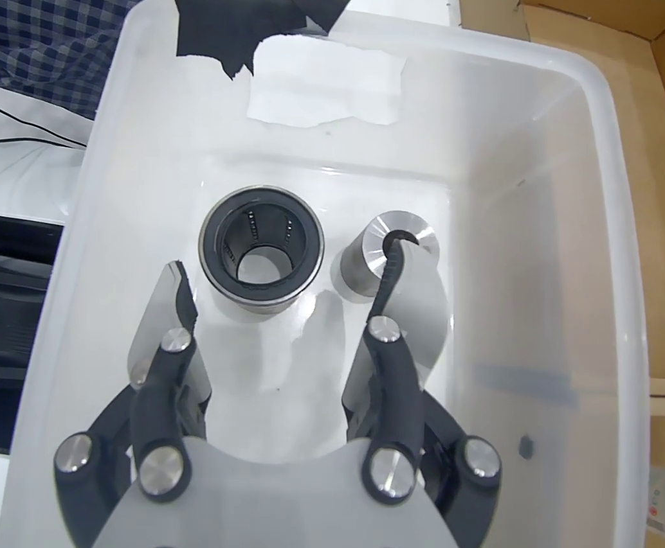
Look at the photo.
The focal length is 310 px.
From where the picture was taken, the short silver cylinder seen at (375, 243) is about 6 inches away.
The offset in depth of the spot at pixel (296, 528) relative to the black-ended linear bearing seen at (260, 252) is -5 inches.
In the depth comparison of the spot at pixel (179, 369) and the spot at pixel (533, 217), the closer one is the spot at pixel (179, 369).
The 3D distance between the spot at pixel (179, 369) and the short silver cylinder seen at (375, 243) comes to 4 inches.
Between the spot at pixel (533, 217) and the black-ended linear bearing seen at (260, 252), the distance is 6 inches.
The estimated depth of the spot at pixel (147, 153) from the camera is 5 inches.
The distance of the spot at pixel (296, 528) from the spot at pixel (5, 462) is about 20 inches.
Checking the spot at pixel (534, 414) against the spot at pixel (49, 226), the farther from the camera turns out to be the spot at pixel (49, 226).
